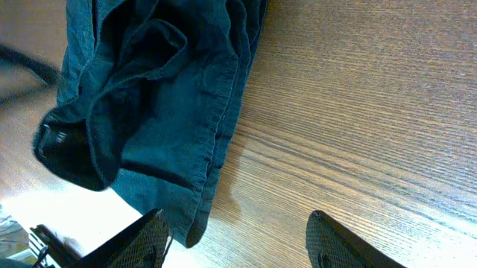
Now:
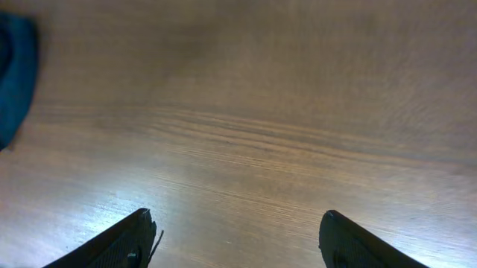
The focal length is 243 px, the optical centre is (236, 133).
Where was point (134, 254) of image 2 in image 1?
on the gripper
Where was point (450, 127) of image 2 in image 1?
out of view
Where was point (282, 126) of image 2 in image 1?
[352, 157]
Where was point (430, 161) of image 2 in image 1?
out of view
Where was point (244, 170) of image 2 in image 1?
[287, 207]
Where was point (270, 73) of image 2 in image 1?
[343, 70]
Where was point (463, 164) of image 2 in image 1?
out of view
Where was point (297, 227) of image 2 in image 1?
out of view
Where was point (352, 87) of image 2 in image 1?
out of view
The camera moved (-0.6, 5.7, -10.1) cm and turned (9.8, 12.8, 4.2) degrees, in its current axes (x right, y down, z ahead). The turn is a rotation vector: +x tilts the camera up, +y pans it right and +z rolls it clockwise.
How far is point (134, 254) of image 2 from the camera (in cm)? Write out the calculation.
In image 1: it moves with the camera, so can't triangulate
Depth: about 8.1 cm
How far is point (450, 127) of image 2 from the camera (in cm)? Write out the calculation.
In image 1: out of view, so can't triangulate
Depth: about 25.0 cm
